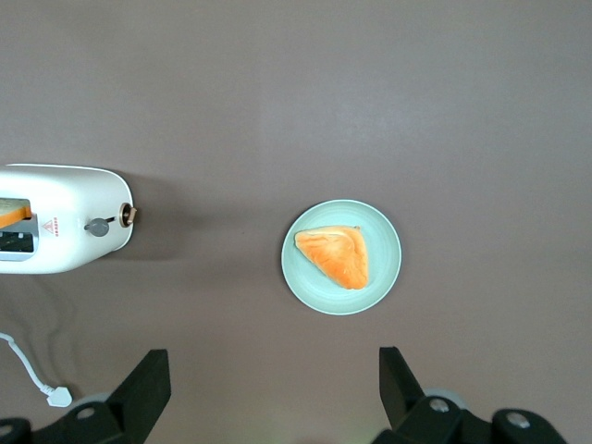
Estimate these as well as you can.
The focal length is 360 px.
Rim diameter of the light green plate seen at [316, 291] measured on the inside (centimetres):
17.9cm
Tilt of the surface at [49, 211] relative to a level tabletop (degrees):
2 degrees
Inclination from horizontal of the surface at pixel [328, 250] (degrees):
13 degrees
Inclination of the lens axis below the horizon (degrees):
80 degrees
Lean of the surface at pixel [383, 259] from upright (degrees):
81 degrees
